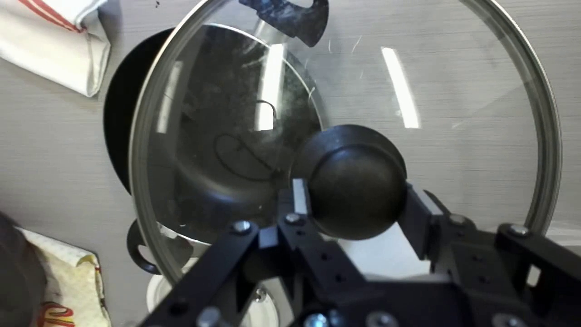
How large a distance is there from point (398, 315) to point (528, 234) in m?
0.072

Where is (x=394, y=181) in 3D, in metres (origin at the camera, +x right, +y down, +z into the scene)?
(0.049, 0.008, 0.157)

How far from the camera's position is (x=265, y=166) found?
0.697ft

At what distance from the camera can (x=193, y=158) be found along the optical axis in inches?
8.38

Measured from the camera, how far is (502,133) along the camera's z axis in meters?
0.402

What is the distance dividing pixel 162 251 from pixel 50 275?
1.879ft

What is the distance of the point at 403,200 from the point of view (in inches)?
6.28

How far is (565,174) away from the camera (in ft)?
1.325

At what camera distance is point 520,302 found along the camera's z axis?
7.8 cm

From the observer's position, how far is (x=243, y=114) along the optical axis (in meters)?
0.209

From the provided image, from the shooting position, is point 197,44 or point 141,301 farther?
point 141,301

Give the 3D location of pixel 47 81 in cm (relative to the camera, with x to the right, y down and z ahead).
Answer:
(-35.7, -12.2, 48.9)

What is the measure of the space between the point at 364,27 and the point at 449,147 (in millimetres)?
181

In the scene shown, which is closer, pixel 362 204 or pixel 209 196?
pixel 362 204

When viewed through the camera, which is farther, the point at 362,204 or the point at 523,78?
the point at 523,78

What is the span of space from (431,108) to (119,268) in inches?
22.84

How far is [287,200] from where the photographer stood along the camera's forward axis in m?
0.148
